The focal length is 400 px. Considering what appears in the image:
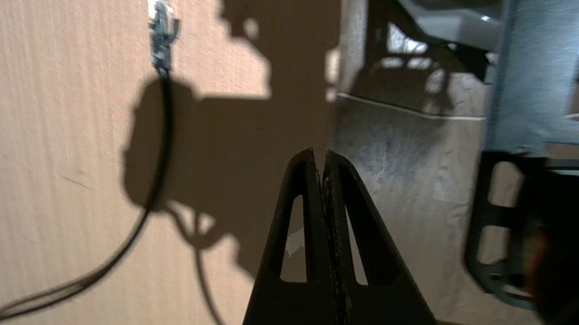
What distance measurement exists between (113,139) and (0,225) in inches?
5.74

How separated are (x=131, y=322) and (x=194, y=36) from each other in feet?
0.773

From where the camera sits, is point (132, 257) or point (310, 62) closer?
point (310, 62)

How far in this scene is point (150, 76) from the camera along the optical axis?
0.799ft

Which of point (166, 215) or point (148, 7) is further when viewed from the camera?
point (166, 215)

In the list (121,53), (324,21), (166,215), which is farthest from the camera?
(166,215)

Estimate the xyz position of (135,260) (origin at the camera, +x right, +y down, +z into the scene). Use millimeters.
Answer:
(-116, 75, 298)

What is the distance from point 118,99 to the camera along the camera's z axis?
254 millimetres

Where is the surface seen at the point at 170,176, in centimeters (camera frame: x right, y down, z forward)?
(-7.9, 1.0, 26.6)

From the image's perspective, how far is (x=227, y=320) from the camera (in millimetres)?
296

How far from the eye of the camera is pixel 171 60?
0.778 ft

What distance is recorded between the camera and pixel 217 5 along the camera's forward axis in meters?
0.220

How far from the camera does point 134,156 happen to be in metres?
0.266

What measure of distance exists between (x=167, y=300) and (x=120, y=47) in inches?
7.32

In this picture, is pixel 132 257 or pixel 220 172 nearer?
pixel 220 172

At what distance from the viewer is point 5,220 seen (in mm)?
315

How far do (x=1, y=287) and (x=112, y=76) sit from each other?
0.239 metres

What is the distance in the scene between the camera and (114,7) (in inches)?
9.22

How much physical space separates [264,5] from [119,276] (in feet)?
0.753

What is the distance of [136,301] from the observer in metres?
0.312

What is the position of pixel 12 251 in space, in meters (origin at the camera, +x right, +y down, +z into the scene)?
(-0.231, 0.074, 0.326)

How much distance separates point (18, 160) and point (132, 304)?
0.139m

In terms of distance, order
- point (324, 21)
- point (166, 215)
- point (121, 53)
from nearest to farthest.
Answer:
1. point (324, 21)
2. point (121, 53)
3. point (166, 215)
